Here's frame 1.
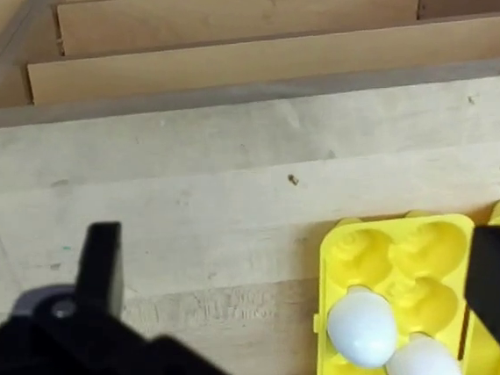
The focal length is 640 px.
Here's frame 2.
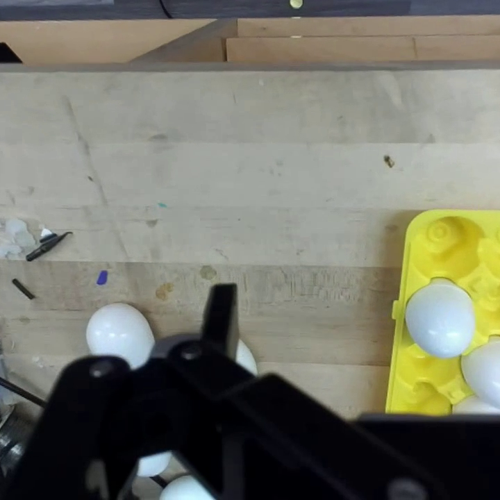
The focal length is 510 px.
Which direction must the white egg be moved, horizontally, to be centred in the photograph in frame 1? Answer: left
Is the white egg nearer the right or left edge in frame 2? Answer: right
